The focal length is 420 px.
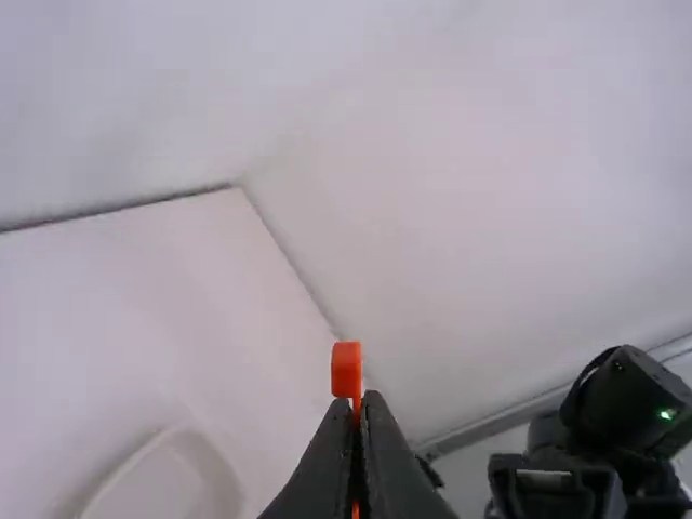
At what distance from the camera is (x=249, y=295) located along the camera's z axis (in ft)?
2.605

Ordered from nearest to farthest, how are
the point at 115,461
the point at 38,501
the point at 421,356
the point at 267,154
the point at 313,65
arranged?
1. the point at 38,501
2. the point at 115,461
3. the point at 313,65
4. the point at 267,154
5. the point at 421,356

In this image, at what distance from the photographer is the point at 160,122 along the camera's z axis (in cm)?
48.1

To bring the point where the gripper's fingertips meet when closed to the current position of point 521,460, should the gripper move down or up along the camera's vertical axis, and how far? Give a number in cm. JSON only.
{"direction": "down", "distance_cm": 7.8}

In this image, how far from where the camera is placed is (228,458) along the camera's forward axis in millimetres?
502

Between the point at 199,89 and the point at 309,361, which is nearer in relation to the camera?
the point at 199,89

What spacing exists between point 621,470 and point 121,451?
0.460 m

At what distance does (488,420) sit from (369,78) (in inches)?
31.43

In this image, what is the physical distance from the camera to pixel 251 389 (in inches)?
26.17

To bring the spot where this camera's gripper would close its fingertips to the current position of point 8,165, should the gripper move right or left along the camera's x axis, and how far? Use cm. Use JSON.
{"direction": "left", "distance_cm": 30.8}

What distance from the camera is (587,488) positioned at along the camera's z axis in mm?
211

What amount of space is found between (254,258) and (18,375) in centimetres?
51.2

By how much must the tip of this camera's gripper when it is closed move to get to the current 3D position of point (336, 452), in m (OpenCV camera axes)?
(-0.003, -0.004, -0.028)

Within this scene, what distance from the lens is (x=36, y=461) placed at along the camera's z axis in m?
0.370

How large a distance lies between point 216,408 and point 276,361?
0.619 feet

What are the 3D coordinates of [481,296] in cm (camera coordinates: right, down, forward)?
(28.0, 7.4, 93.7)

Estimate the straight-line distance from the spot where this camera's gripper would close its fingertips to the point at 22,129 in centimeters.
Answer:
39.2

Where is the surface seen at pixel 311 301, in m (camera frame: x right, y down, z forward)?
(-0.104, 0.090, 1.015)

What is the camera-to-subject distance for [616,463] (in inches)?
11.71

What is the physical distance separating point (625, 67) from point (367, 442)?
949 millimetres

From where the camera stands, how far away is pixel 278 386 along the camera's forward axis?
0.728 meters

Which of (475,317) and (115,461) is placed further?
(475,317)

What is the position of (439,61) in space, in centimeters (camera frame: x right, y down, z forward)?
(16.7, -40.3, 83.6)

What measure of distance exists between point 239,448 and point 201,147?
440 mm

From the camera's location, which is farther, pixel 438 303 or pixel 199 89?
pixel 438 303

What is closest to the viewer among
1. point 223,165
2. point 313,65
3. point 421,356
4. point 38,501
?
point 38,501

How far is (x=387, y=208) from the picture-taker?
0.932 meters
